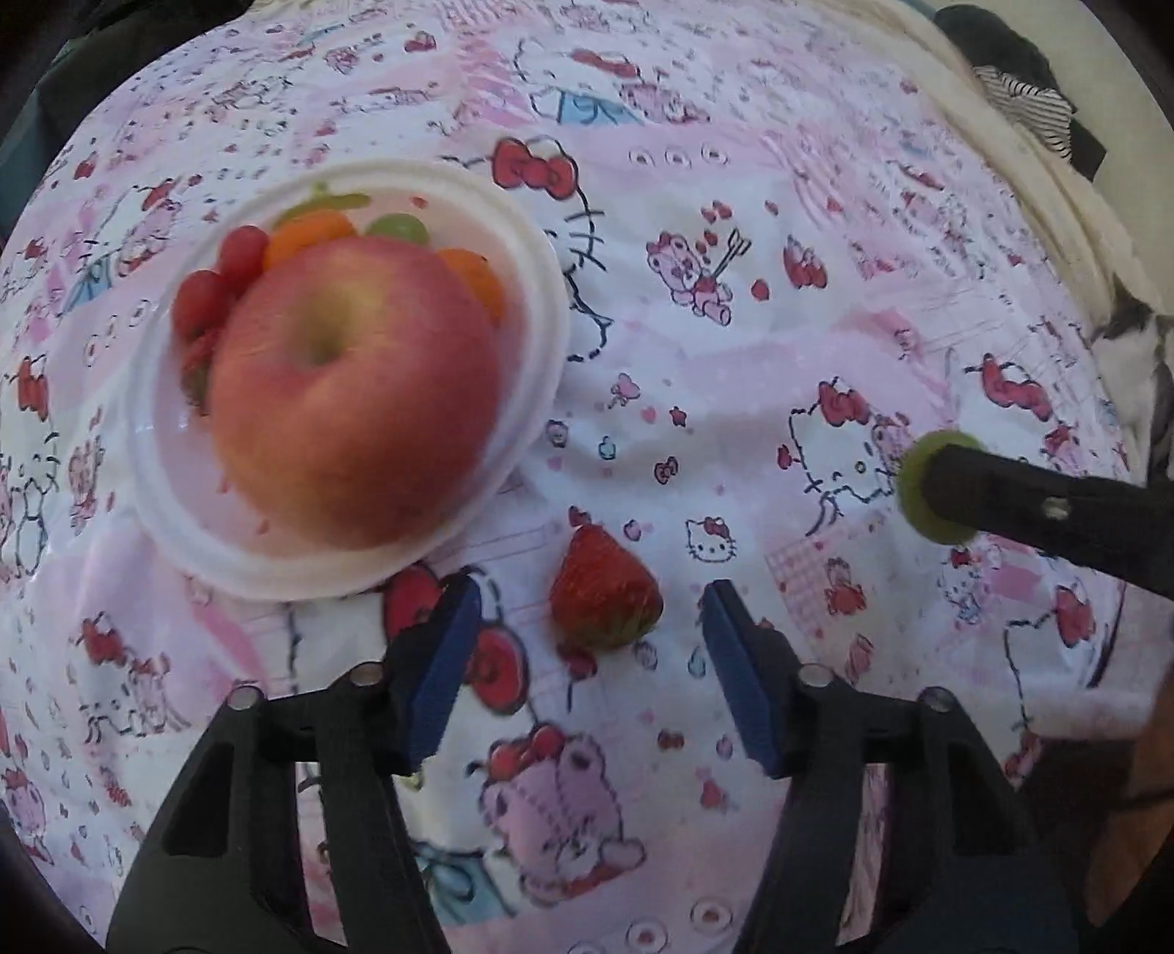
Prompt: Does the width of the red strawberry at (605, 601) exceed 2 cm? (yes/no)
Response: yes

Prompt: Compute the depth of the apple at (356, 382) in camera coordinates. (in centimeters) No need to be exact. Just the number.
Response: 8

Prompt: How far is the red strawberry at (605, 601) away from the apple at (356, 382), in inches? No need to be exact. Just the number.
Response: 3

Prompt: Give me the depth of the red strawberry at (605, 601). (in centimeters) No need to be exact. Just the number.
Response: 12

